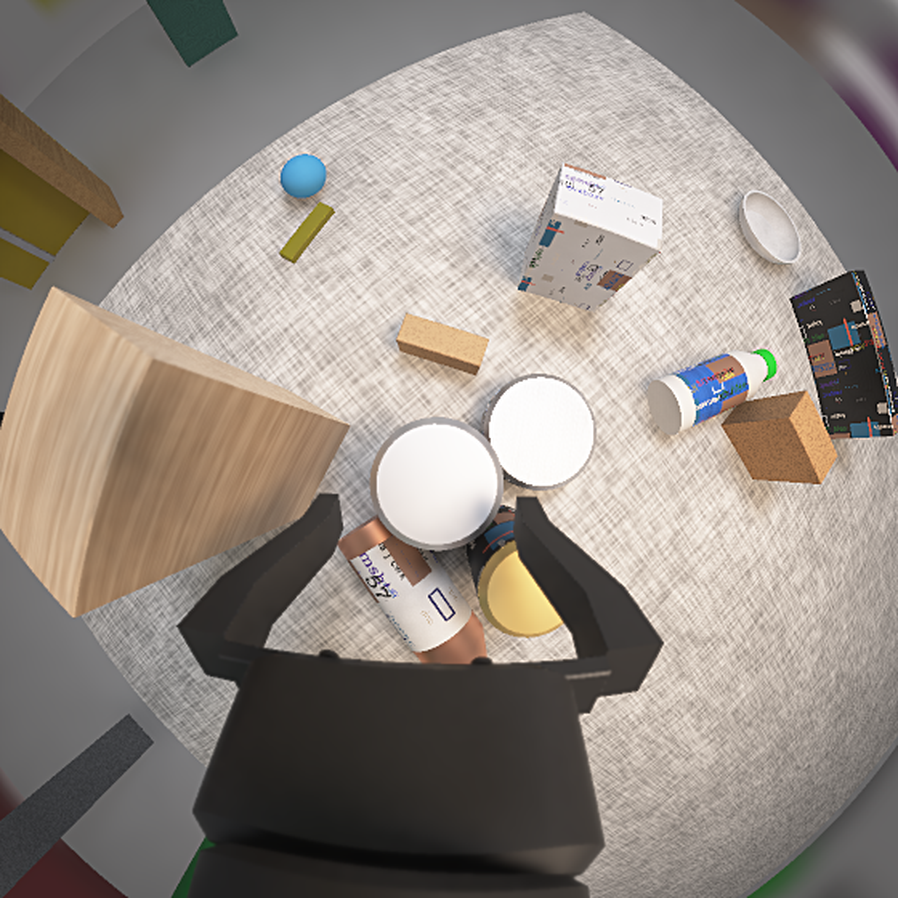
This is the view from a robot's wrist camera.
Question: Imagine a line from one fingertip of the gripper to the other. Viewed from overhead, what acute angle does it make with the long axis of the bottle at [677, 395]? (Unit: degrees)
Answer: 21

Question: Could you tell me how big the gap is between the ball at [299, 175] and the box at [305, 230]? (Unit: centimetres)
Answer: 1.0

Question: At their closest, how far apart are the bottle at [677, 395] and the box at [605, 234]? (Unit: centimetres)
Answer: 7.3

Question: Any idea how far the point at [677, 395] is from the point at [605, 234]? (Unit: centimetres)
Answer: 13.7

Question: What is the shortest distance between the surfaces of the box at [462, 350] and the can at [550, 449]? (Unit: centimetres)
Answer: 2.1

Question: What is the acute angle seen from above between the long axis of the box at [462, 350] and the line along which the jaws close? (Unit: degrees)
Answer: 18

